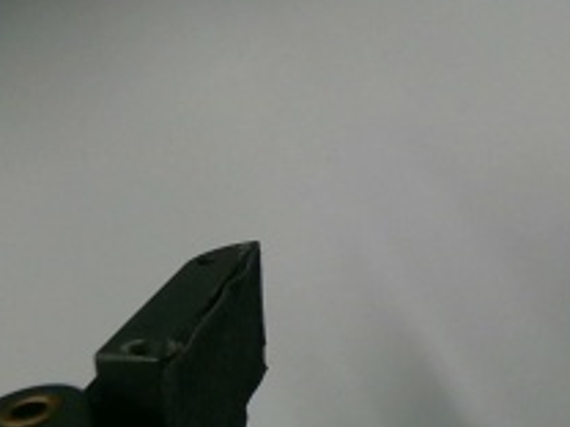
(1) Tell me the distance from the camera to the spot at (209, 102).
Solution: 25.9 cm.
(2) depth of the spot at (146, 338)
Solution: 7.5 cm.
(3) Depth of the spot at (182, 406) from the viewer?
Solution: 7.3 cm.
(4) Find the depth of the spot at (121, 231).
Solution: 22.5 cm.
(5) Camera distance of the spot at (26, 209)?
Solution: 24.4 cm.
(6) Depth of the spot at (385, 220) from the viewer?
Solution: 19.8 cm.
(7) From where this photo was taken, how far away is the spot at (272, 130)?
Solution: 23.9 cm.
